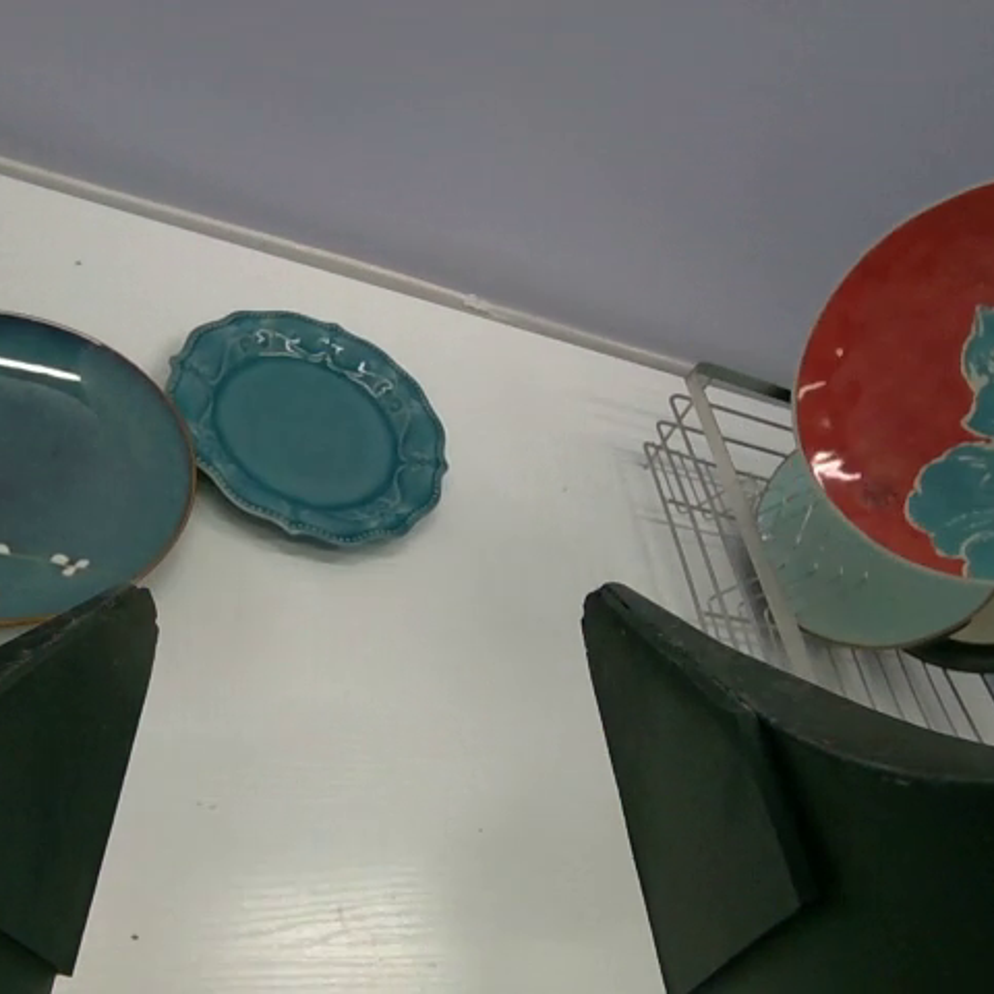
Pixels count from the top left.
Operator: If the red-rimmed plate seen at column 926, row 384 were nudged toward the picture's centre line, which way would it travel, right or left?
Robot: left
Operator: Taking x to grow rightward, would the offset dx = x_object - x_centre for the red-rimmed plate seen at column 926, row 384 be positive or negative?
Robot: positive
